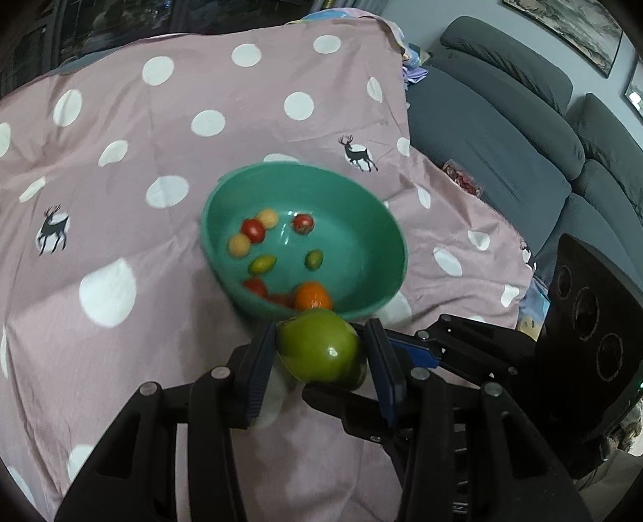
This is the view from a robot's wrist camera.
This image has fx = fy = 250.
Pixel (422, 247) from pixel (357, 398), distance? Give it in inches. ~14.4 inches.
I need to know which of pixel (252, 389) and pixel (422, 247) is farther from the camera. Pixel (422, 247).
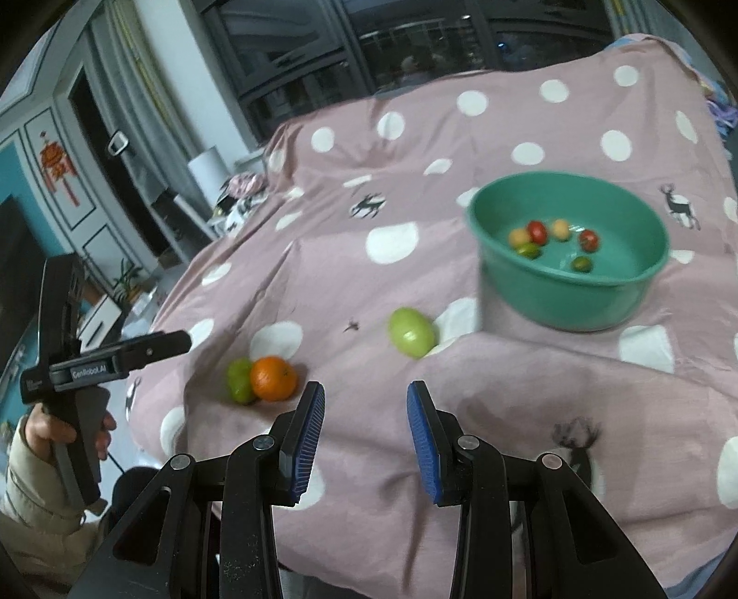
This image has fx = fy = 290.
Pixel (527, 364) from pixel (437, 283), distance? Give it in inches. ~5.4 inches.
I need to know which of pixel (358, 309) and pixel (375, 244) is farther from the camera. Pixel (375, 244).
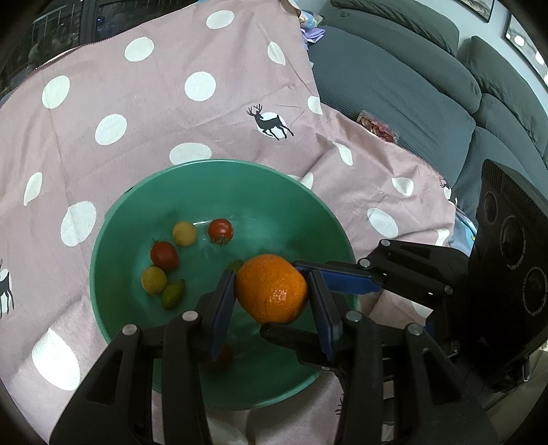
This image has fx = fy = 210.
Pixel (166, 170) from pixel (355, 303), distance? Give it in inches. ~7.6 inches.
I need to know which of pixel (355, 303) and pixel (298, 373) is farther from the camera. Pixel (355, 303).
